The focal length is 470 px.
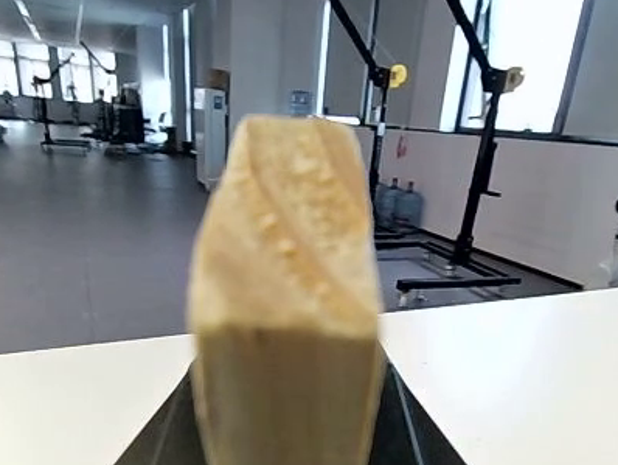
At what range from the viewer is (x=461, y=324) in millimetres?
549

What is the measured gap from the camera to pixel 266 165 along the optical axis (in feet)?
0.235

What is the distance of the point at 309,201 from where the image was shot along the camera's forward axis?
0.225 ft

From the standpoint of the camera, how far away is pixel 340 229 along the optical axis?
0.220 ft

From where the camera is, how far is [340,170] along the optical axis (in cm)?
7.4

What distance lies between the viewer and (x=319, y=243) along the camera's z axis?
6.5cm
